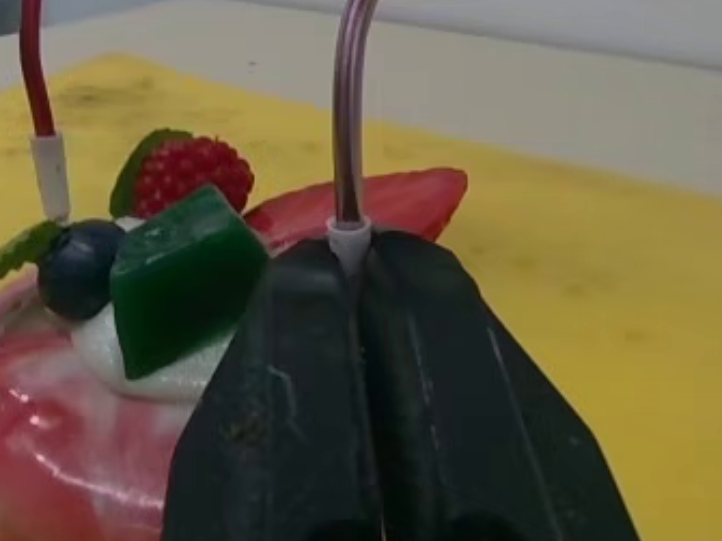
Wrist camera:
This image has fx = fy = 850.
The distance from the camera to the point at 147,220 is 12.2 centimeters.
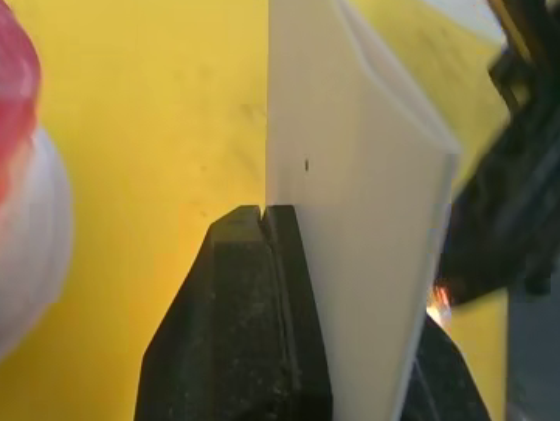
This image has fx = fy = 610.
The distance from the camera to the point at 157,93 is 25.0 centimeters.
